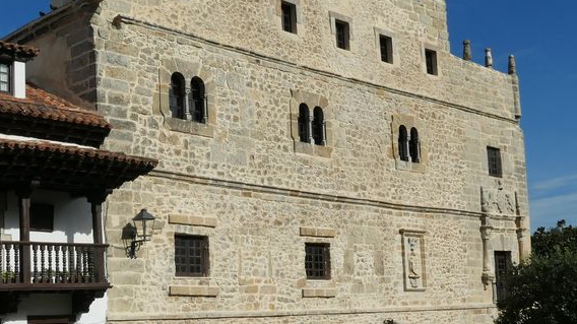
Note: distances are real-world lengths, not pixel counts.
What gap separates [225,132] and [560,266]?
8167 millimetres

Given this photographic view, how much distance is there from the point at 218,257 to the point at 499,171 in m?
12.7

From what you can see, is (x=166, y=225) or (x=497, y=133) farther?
(x=497, y=133)

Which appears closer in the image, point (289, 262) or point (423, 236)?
point (289, 262)

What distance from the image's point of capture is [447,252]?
2461 centimetres

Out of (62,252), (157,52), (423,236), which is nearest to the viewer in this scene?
(62,252)

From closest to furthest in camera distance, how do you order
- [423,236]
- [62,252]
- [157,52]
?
[62,252] → [157,52] → [423,236]

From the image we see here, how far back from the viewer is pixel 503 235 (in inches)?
1050

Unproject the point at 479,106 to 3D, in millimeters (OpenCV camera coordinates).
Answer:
(6073, -1752, 26895)

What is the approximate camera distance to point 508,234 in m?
26.9

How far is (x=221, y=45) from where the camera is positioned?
19190mm

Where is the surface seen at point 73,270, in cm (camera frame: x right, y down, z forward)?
(-400, 201, 1463)

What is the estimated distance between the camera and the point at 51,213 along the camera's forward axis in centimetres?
1542

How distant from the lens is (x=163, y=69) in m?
17.8

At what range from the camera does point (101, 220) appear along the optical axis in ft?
51.3

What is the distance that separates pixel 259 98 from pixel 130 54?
12.5 feet

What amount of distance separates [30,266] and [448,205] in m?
14.4

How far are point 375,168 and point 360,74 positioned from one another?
103 inches

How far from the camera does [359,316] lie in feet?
69.9

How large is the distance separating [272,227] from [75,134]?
5721 millimetres

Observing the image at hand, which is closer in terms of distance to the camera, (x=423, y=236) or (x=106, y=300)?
(x=106, y=300)

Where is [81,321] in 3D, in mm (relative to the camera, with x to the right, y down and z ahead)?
(-4043, 3118, 15341)

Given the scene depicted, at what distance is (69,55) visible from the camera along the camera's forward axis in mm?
17250
